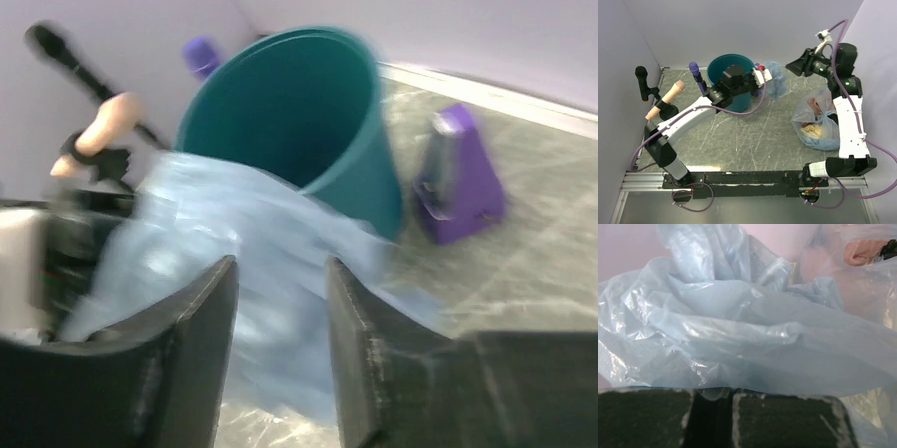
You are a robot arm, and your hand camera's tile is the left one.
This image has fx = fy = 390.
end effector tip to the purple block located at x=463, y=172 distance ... 14.3 inches.
